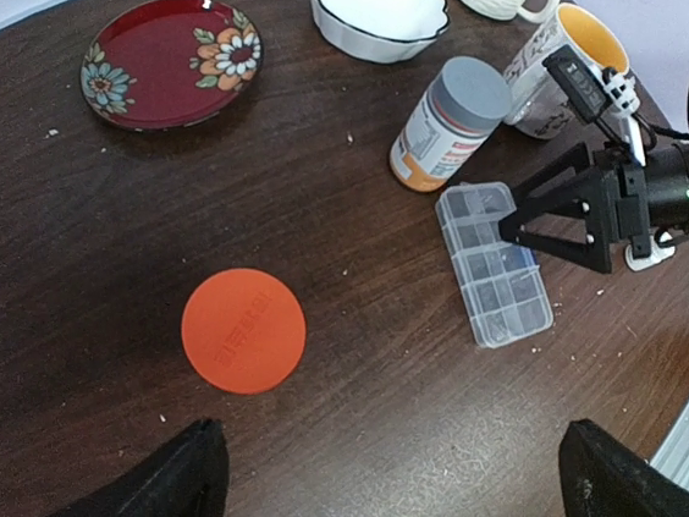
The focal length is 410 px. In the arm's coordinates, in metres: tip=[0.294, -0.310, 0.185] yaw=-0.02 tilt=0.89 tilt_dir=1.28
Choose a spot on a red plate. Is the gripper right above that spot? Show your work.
Red plate: at (175, 59)
Where the gripper would land: (309, 421)
Gap right in the image: about -0.147 m
Gap up in the image: about 0.266 m
Image right, in the arm's axes = (cos(yaw), sin(yaw)) = (cos(-0.02), sin(-0.02)) = (1.000, -0.020)
Image up, in the arm's axes = (-sin(yaw), cos(yaw)) = (0.020, 1.000)
Move = gap right * image right + gap up * image up = -0.147 * (1.000, -0.020) + 0.266 * (0.020, 1.000) = (-0.142, 0.269) m
Target = tip + move = (0.294, -0.310) + (-0.142, 0.269) = (0.152, -0.041) m
Length of the move = sqrt((-0.142)^2 + 0.269^2) = 0.304 m
Lined up (within 0.02 m)? 0.304 >= 0.02, so no
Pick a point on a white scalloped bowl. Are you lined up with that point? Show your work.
White scalloped bowl: at (381, 12)
Where the gripper would land: (309, 421)
Gap right in the image: about 0.032 m
Gap up in the image: about 0.379 m
Image right, in the arm's axes = (cos(yaw), sin(yaw)) = (cos(-0.02), sin(-0.02)) = (1.000, -0.020)
Image up, in the arm's axes = (-sin(yaw), cos(yaw)) = (0.020, 1.000)
Move = gap right * image right + gap up * image up = 0.032 * (1.000, -0.020) + 0.379 * (0.020, 1.000) = (0.040, 0.378) m
Target = tip + move = (0.294, -0.310) + (0.040, 0.378) = (0.334, 0.068) m
Length of the move = sqrt(0.040^2 + 0.378^2) = 0.380 m
Lined up (within 0.02 m)? 0.380 >= 0.02, so no
